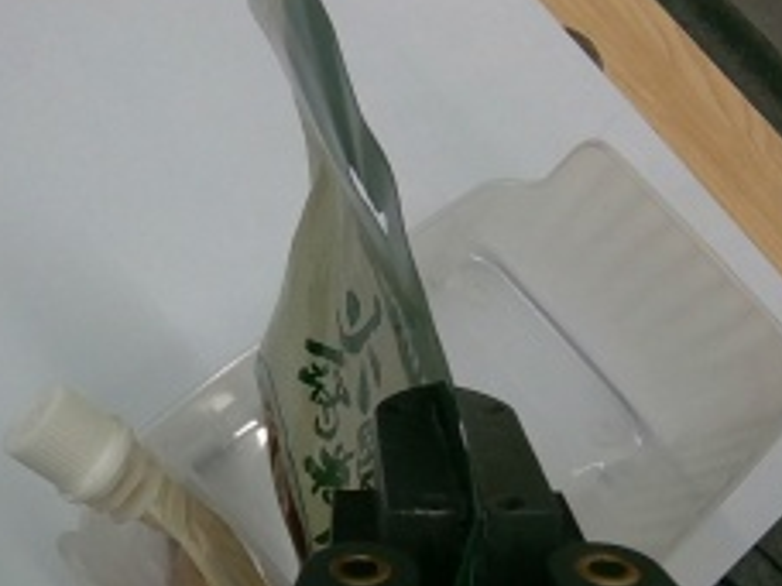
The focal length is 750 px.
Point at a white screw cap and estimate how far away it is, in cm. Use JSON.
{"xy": [73, 443], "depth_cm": 13.7}
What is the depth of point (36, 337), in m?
0.31
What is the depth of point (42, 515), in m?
0.29
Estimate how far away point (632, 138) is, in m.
0.39
